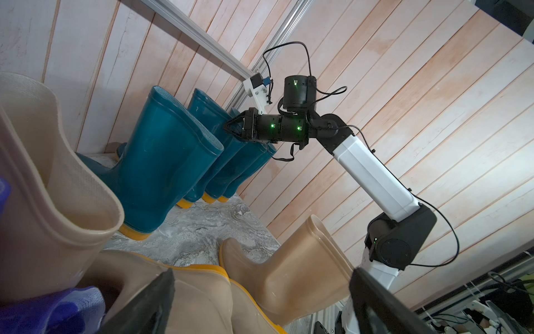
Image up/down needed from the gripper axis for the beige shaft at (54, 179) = up
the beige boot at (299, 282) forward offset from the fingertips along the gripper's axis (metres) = 0.185
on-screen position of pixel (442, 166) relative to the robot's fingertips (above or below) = above
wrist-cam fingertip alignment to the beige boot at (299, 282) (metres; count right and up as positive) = [0.077, -0.279]
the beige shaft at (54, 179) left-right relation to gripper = left
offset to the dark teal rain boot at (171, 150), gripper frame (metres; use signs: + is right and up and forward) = [-0.158, -0.029, 0.244]
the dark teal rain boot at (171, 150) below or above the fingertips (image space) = above
